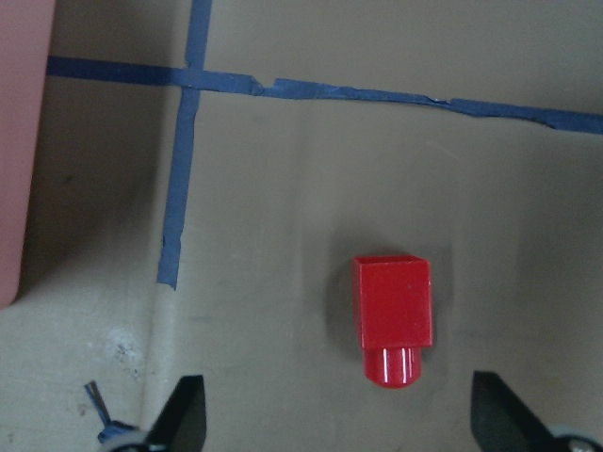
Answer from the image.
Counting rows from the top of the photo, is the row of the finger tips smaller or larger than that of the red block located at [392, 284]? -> larger
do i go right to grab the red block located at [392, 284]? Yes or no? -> yes
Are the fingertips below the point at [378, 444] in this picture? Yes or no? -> no
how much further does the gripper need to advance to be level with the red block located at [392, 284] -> 3.2 cm
